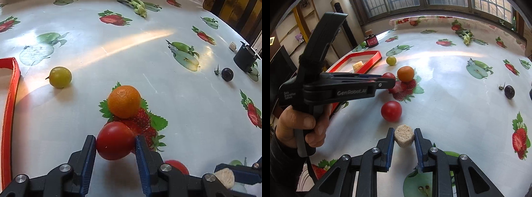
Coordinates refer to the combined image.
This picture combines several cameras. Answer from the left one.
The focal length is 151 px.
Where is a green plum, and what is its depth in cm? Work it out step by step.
Location: (60, 77)
Opposite edges: (54, 87), (65, 67)
Span in pixels = √((65 − 54)² + (87 − 67)²) = 23 px
Physical span ≈ 2.7 cm
Depth = focal length × physical span ÷ span in pixels = 151 × 2.7 ÷ 23 = 17.7 cm
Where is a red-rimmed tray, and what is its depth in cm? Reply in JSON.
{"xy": [10, 96], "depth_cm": 13.1}
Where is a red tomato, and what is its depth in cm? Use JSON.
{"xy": [114, 141], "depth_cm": 11.3}
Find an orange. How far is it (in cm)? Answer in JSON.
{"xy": [124, 101], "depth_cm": 15.0}
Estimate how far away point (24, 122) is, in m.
0.145
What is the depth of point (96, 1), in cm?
37.4
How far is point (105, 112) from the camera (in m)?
0.168
